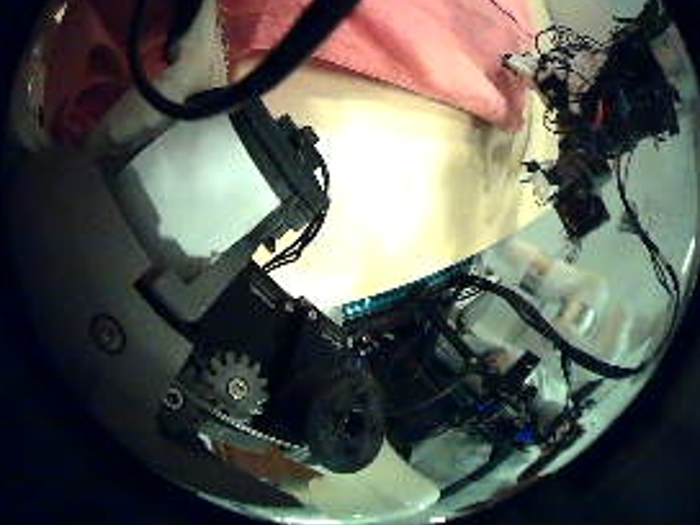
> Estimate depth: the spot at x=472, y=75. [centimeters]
~10.6 cm
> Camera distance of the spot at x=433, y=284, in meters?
~0.413 m
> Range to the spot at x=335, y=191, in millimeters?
~157 mm
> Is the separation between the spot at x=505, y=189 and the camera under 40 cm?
yep
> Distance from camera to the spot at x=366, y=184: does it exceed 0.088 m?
yep
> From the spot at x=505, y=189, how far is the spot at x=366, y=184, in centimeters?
~27.3 cm
